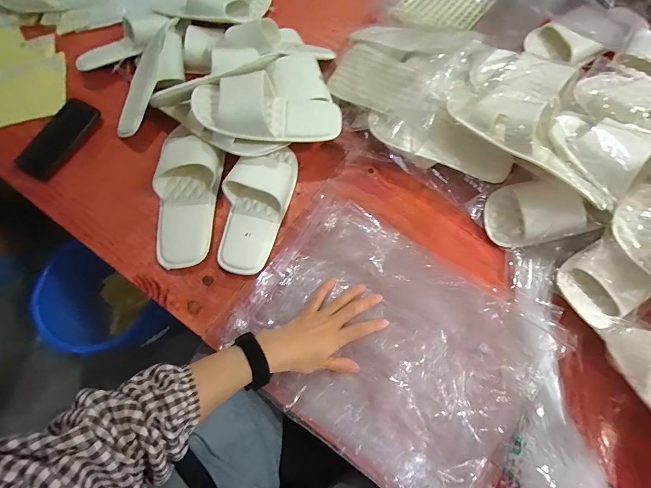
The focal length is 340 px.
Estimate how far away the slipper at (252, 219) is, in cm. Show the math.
Edge pixels: (282, 149), (234, 274)
Physical size across the line of sight ≈ 21.8 cm
Apparent size = √((282 − 234)² + (274 − 149)²) = 134 px
Depth = focal length × physical size ÷ apparent size = 340 × 21.8 ÷ 134 = 55.3 cm
